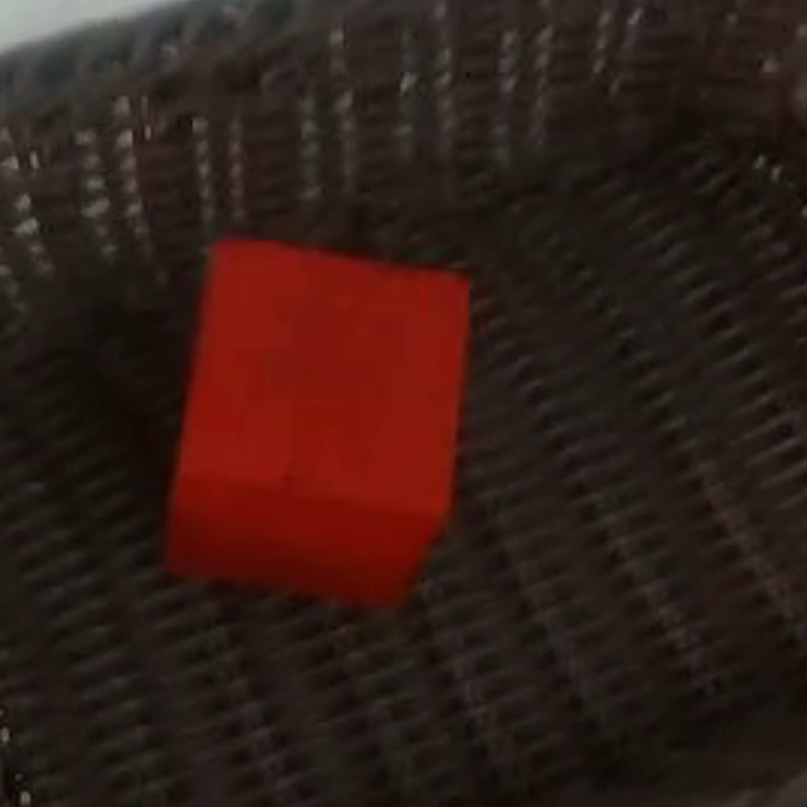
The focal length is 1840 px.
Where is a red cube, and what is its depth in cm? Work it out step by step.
Pixel: (323, 408)
Edge pixels: (297, 590), (349, 260)
Size in pixels = √((349 - 297)² + (590 - 260)²) = 334 px
Real size ≈ 6.6 cm
Depth = focal length · real size / size in pixels = 1840 · 6.6 / 334 = 36.4 cm
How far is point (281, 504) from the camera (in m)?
0.333
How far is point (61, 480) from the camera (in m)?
0.383
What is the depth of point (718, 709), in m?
0.381
